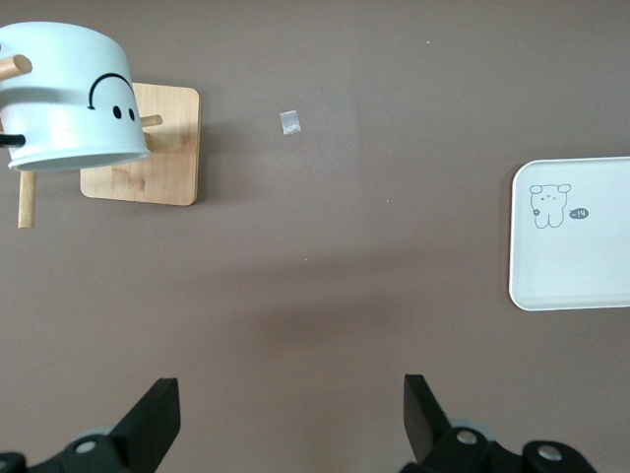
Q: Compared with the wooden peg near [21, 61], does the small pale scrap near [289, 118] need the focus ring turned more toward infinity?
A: yes
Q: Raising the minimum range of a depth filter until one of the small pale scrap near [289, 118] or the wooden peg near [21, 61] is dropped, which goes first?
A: the wooden peg
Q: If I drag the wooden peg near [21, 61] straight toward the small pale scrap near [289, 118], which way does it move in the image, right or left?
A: right
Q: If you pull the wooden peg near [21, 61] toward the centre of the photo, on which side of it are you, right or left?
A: right
